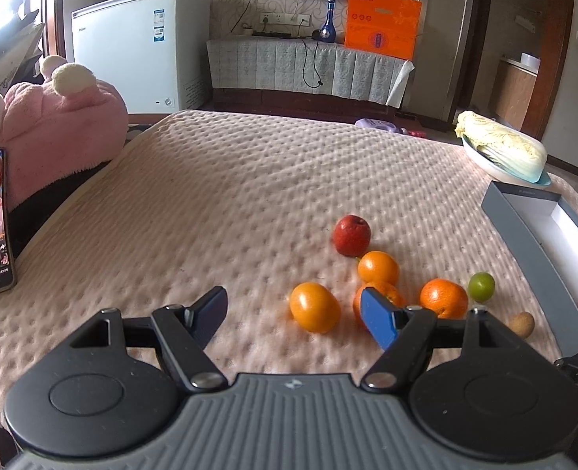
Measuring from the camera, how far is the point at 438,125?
1937 mm

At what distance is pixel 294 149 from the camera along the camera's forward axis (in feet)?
1.36

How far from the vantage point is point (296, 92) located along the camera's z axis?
63.82 inches

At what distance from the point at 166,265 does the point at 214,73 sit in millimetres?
1754

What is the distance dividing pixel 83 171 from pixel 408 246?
38.5cm

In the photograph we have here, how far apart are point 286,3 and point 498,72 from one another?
266.6cm

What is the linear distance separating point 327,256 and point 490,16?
3761 millimetres

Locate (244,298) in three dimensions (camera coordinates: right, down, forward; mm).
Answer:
(-34, 49, 220)

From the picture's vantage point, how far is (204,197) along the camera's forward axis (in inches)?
12.26

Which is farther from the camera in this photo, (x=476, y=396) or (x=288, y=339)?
(x=288, y=339)

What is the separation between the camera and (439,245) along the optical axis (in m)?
0.28

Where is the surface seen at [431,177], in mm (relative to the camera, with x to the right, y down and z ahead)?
(207, -82, 389)

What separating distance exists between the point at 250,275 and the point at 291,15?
207.8cm

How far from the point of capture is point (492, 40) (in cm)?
220.8

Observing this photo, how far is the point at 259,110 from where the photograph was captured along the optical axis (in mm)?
1739

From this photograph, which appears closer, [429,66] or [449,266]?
[449,266]

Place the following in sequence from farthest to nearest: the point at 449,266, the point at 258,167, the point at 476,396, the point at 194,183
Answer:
1. the point at 258,167
2. the point at 194,183
3. the point at 449,266
4. the point at 476,396

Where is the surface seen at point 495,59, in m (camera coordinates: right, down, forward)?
(2.416, -2.035, 2.341)

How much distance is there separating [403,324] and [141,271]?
210mm

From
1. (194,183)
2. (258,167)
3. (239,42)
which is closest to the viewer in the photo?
(194,183)

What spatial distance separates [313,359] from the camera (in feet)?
0.61

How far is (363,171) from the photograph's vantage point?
0.38 m
